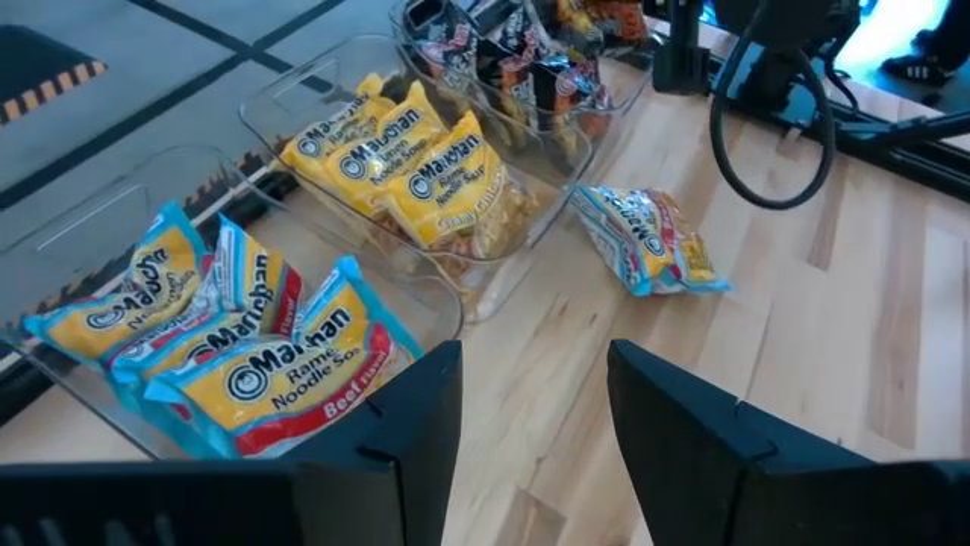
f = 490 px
From the hand's current position, the yellow packet at (369, 160) is to the left.
To grasp the yellow-orange Maruchan packet at (85, 328), the jaws have to slide left.
The camera is separated from the yellow-orange Maruchan packet at (85, 328) by 30 cm.
The yellow packet at (369, 160) lies ahead of the gripper tips, along the gripper axis, by 32 cm.
